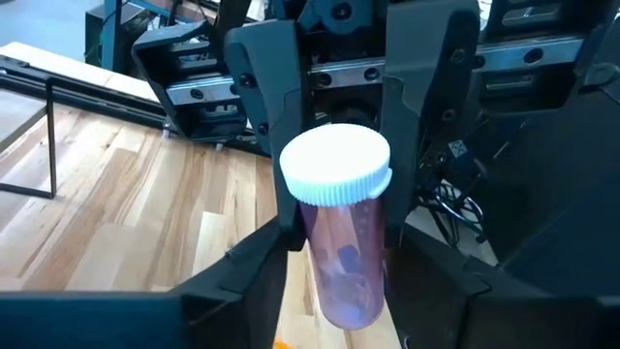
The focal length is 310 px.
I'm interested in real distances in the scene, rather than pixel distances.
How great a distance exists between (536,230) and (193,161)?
2.343 meters

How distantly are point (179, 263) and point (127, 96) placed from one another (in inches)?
16.40

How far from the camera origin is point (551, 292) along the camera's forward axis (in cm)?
192.6

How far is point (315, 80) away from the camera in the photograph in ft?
0.483

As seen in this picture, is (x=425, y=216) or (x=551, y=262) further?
(x=425, y=216)

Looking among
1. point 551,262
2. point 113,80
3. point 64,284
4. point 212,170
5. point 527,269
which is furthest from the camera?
point 527,269

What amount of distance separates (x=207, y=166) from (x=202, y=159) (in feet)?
0.068

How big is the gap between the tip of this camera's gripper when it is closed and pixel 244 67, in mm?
89

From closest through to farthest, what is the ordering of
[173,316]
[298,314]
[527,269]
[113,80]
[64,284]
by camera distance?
[173,316], [64,284], [298,314], [113,80], [527,269]

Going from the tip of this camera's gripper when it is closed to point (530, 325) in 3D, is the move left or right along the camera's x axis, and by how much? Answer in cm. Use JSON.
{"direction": "right", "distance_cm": 2.1}

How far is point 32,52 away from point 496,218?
108.44 inches

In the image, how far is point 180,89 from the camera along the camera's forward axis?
0.534 feet

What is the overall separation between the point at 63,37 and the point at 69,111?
2487mm

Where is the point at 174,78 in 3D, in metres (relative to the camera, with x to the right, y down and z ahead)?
(-0.072, -0.052, 0.163)

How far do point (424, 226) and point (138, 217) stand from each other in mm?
2303

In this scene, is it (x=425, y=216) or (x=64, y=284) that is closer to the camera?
(x=64, y=284)

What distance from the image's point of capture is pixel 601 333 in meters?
0.036

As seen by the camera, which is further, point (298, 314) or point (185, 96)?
point (298, 314)

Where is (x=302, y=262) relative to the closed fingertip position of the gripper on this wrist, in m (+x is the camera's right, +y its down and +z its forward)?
(-0.026, 0.123, 0.416)

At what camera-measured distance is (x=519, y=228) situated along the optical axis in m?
2.227

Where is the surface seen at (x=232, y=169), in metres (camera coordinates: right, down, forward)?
(-0.163, -0.016, 0.640)

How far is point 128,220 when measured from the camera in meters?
0.454

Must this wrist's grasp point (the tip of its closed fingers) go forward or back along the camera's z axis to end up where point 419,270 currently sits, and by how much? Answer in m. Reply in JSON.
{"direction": "back", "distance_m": 0.033}

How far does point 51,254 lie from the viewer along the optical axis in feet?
1.235

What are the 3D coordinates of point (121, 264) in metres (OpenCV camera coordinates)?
(-0.246, 0.112, 0.402)

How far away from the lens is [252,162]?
68.7cm

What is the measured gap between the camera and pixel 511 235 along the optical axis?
2291 millimetres
